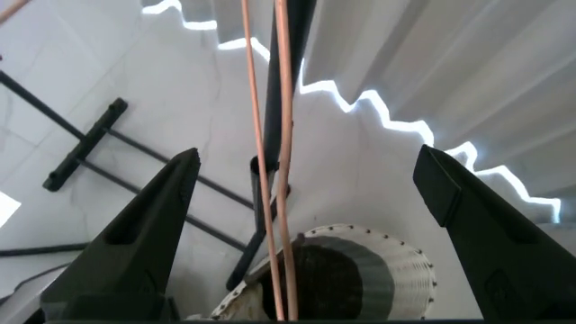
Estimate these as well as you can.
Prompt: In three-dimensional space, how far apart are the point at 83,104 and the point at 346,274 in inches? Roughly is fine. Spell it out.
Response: forty-six inches

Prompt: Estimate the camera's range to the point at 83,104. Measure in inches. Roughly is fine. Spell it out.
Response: forty-four inches

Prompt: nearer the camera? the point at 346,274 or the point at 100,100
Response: the point at 346,274

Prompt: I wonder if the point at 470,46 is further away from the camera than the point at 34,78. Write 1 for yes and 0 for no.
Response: 0

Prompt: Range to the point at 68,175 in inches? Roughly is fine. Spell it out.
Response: forty inches

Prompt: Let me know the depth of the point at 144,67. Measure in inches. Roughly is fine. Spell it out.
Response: forty-seven inches

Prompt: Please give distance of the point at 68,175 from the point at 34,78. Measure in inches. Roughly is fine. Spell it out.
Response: eighteen inches

